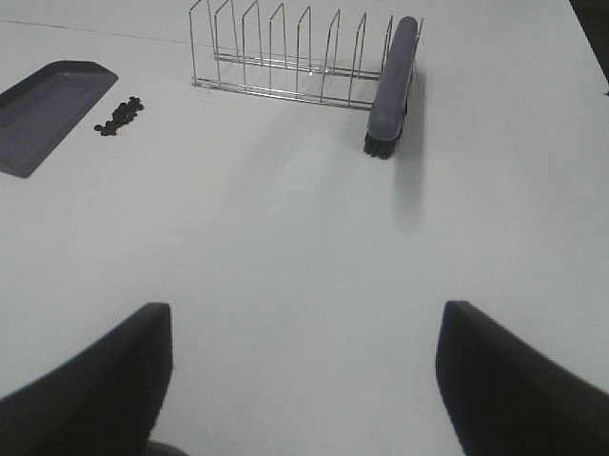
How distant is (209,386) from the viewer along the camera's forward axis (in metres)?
0.365

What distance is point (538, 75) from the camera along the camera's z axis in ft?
2.271

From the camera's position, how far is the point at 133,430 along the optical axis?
0.096 metres

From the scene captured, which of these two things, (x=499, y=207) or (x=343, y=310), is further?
(x=499, y=207)

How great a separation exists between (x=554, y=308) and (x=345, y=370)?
0.195m

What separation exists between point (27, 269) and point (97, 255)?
0.060m

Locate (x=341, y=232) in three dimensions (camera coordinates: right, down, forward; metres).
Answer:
(0.036, 0.021, 0.475)

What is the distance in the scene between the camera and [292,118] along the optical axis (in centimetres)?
61.4

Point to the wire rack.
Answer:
(286,57)

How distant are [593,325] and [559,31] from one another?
1.855 ft

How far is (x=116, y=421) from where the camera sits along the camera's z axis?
0.088 meters

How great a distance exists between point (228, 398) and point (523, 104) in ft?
1.743

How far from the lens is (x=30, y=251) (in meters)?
0.448

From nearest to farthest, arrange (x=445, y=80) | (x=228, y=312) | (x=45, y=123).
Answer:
(x=228, y=312), (x=45, y=123), (x=445, y=80)

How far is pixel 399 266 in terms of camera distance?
447 mm

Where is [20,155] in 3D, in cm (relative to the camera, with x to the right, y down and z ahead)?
(-32.0, -6.3, 54.1)

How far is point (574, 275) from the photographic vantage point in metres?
0.444

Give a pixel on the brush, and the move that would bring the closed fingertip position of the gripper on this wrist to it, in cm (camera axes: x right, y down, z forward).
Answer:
(390,85), offset (9.2, -16.6, 39.1)

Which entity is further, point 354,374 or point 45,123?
point 45,123
